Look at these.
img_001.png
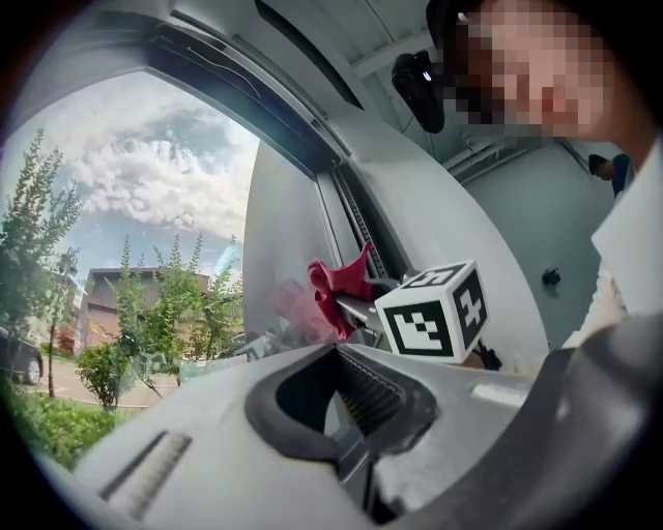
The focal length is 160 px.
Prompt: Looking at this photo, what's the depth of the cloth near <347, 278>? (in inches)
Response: 8.4

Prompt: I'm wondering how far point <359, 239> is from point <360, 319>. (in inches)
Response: 9.3

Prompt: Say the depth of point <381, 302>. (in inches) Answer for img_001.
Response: 5.2

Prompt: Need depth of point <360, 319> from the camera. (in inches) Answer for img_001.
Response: 7.5

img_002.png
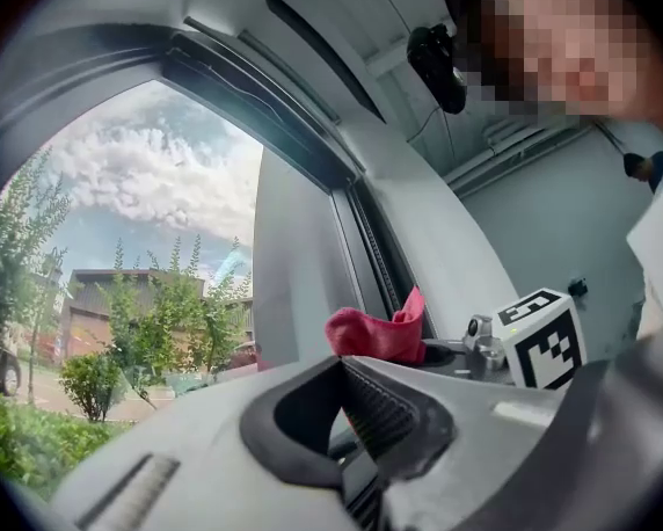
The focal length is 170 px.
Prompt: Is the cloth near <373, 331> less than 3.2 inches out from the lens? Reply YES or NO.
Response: NO

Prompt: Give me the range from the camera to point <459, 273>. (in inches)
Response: 15.2

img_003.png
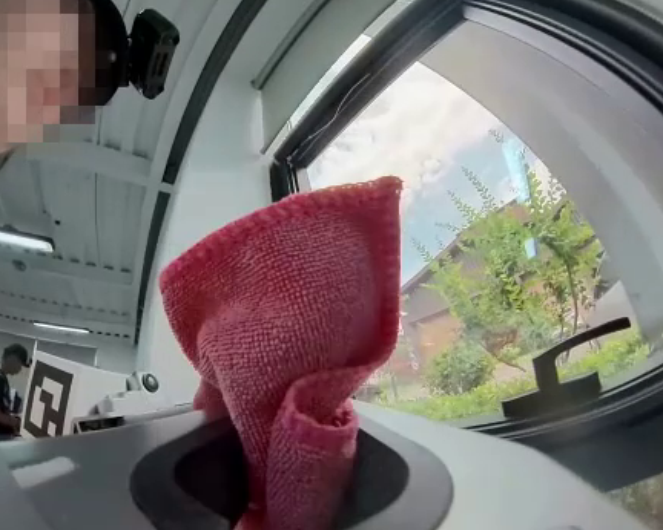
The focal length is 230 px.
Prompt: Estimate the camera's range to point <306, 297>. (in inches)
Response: 2.7

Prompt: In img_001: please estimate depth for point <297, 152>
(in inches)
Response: 17.7

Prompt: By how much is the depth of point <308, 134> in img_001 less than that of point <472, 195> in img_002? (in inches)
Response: 48.0

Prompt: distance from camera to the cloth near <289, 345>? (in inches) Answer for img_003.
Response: 2.6

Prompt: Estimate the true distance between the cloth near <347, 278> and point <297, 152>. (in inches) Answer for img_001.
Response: 18.9

